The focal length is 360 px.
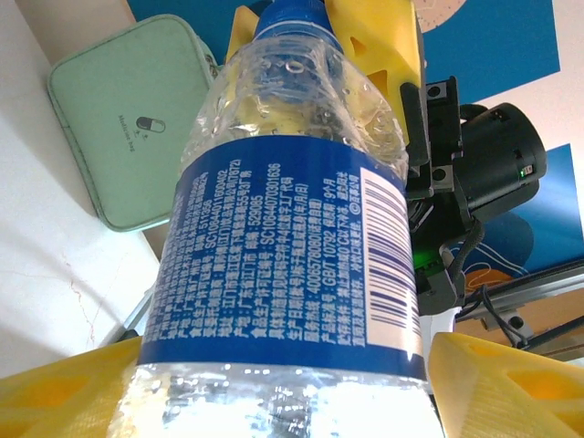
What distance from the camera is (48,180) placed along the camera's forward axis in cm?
44.8

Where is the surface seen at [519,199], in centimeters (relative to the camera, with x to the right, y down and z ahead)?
(15.5, -1.3, 24.2)

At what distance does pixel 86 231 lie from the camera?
48.2cm

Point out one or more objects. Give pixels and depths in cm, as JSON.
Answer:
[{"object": "blue-label bottle", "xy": [292, 237], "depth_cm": 6.7}]

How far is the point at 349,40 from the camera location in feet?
0.357

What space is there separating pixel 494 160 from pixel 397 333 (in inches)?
7.52

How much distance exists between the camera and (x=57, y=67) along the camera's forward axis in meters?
0.487

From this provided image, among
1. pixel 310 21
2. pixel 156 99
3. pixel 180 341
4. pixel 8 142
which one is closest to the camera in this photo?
pixel 180 341

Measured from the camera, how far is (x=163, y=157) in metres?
0.490

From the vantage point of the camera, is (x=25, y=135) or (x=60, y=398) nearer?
(x=60, y=398)

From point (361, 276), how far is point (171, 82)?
48.2 cm

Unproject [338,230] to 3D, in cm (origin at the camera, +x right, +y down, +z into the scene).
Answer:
(0.9, 0.2, 6.9)

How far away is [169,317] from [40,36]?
0.646 metres

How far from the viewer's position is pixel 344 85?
8.3 cm

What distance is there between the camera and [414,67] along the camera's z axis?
112 mm

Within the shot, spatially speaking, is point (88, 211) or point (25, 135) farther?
point (88, 211)

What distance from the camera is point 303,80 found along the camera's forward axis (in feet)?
0.259

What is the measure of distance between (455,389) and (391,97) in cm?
8.8
